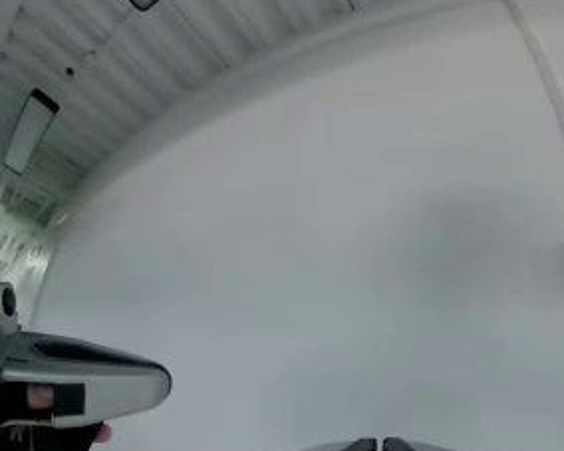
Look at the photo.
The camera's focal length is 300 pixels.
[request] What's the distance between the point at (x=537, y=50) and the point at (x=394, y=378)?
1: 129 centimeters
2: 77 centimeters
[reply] 2
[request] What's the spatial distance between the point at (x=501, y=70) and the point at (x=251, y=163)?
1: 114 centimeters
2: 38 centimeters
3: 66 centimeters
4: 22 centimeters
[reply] 3
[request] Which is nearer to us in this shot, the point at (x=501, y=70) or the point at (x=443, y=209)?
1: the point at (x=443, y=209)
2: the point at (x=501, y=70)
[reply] 1
